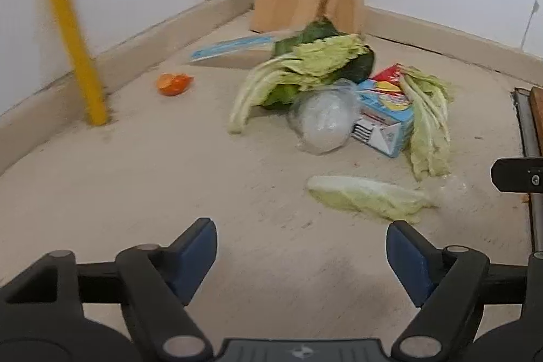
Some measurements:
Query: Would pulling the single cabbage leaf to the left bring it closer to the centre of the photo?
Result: yes
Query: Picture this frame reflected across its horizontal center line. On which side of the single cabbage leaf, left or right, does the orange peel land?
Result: left
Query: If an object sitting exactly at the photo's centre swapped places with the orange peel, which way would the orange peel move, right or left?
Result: right
